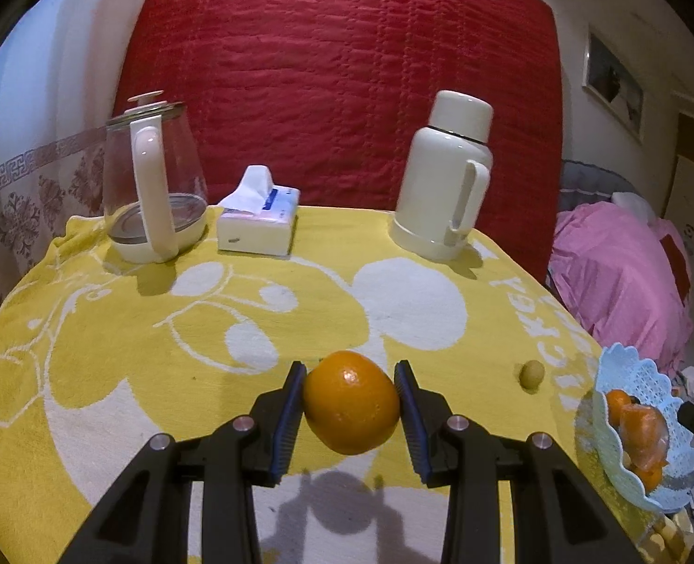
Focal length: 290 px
- Does the round orange seen at (352, 402) lie farther from the camera than the yellow-and-white patterned tablecloth seen at (119, 360)?
- No.
- What's the depth of pixel (278, 360) in this frame (cm)?
- Roughly 21.9 centimeters.
- Tell me how far into the scene pixel (438, 88) sits, measured from the camera. Answer in cm.
- Roughly 77.6 centimeters.
- What's the camera's distance to pixel (420, 231) (cm)?
- Roughly 39.7 centimeters.
- Give the 3D distance separating pixel (166, 304) and the yellow-and-white patterned tablecloth seen at (119, 360). Answer in cm.
- Roughly 7.7 centimeters.
- Pixel (166, 304) is how far from the camera (cm)?
- Roughly 24.1 centimeters.
